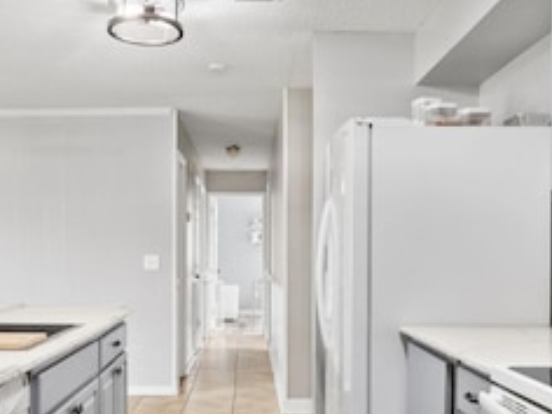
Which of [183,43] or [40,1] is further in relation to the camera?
[183,43]

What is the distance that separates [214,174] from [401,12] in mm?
6909

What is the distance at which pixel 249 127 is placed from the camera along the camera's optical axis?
22.0 feet

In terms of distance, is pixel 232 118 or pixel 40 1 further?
pixel 232 118

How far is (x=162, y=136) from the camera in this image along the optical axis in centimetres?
581

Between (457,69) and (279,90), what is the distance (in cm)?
180

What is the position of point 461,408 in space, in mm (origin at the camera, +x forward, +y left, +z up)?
(2080, -558, -612)

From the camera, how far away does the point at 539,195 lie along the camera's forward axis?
2.79 metres

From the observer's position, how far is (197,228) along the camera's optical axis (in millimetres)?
8188

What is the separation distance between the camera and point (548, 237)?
2.79 metres

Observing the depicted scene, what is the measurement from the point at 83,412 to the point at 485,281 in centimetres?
168

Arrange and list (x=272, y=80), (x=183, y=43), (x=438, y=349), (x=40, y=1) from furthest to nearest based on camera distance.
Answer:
(x=272, y=80) > (x=183, y=43) > (x=40, y=1) > (x=438, y=349)

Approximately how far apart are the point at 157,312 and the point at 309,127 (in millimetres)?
2098

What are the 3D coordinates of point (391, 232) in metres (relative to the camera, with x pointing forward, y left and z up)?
(2.75, -0.45, -0.11)

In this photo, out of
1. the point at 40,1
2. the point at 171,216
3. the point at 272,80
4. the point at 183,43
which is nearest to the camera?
the point at 40,1

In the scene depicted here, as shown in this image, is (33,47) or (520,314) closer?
(520,314)

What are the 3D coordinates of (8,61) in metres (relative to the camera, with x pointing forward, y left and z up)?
(4.38, 1.75, 0.94)

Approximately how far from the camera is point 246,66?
448 centimetres

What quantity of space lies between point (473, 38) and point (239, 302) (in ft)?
34.3

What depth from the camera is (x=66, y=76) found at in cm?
475

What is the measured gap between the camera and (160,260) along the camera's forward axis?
18.9 ft

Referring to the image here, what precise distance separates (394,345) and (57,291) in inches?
151

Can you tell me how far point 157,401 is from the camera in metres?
5.31
